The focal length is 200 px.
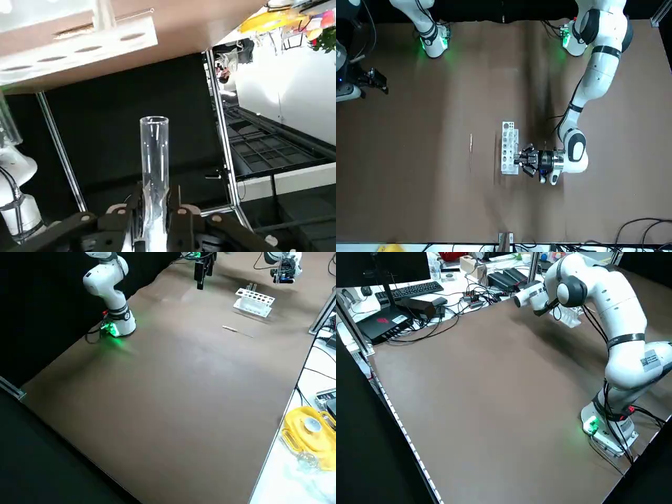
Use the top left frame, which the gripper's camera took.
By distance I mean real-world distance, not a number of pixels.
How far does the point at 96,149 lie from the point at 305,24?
1.376 meters

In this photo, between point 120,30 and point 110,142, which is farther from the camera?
point 110,142

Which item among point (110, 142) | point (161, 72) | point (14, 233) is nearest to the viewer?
point (14, 233)

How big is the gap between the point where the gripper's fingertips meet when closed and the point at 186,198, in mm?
1482

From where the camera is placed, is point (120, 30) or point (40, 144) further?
point (40, 144)

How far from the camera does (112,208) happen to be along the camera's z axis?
11.1 centimetres

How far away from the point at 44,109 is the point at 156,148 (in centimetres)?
149.6

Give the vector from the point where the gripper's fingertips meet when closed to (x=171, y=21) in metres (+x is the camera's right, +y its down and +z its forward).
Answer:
(0.014, -0.302, 0.320)

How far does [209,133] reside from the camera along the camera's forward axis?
1.437m

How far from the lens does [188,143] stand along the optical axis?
1.457 meters

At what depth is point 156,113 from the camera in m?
1.412

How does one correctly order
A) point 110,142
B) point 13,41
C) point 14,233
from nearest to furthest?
1. point 13,41
2. point 14,233
3. point 110,142

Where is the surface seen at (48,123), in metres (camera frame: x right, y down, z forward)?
(-0.825, -0.036, 1.388)

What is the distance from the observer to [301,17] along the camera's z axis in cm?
66.9

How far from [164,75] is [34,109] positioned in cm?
87.9

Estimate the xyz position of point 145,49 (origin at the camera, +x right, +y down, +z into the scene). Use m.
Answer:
(-0.088, -0.299, 0.767)

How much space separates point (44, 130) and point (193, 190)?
3.749 feet

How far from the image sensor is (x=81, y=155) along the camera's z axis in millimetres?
1477

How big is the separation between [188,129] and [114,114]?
53.0 centimetres

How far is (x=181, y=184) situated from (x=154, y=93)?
2.299ft

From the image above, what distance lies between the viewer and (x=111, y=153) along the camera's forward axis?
1.477m

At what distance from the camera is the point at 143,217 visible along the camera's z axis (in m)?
0.138

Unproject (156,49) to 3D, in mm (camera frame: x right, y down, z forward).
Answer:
(-52, -322, 826)

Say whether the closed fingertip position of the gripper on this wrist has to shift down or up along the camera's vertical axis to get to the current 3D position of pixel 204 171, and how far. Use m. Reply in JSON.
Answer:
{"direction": "down", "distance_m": 0.262}

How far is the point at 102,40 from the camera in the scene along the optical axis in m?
0.132

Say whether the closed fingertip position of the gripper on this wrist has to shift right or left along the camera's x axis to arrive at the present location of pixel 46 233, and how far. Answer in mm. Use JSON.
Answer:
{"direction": "left", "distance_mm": 47}
